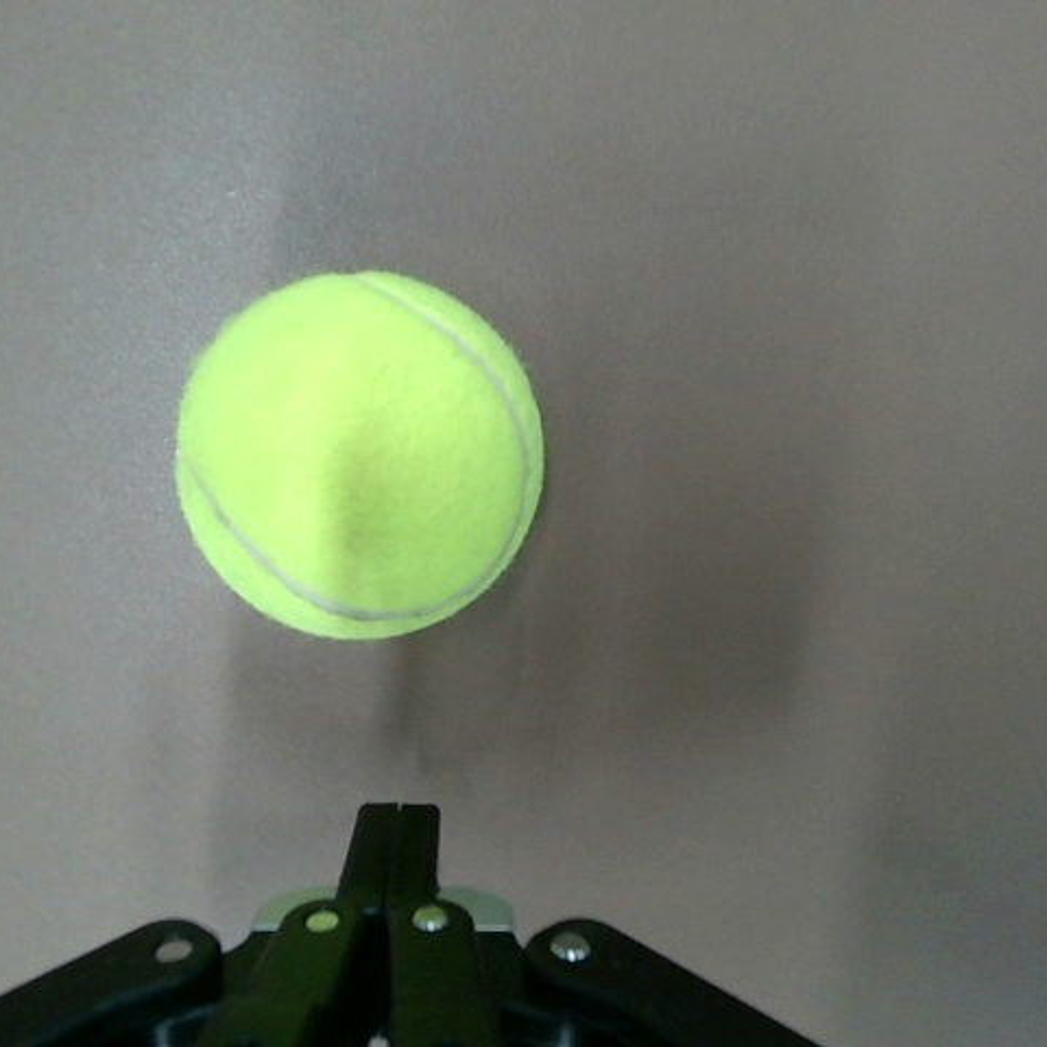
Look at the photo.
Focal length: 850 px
Input: How far should the jaws open to grab the tennis ball?
Output: 61 mm
